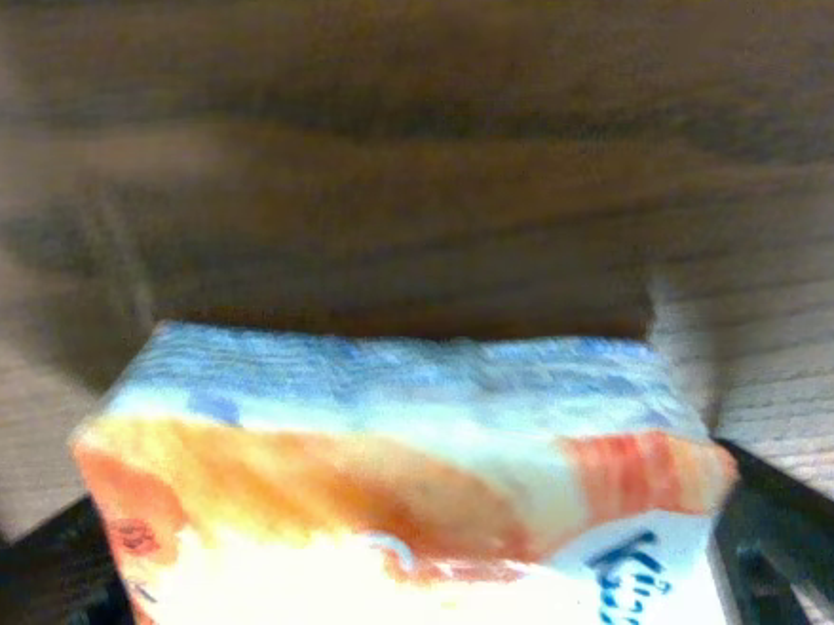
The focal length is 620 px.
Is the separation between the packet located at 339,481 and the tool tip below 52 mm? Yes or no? Yes.
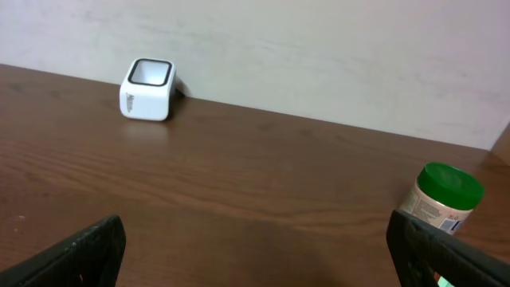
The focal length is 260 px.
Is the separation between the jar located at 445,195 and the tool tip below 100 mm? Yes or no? No.
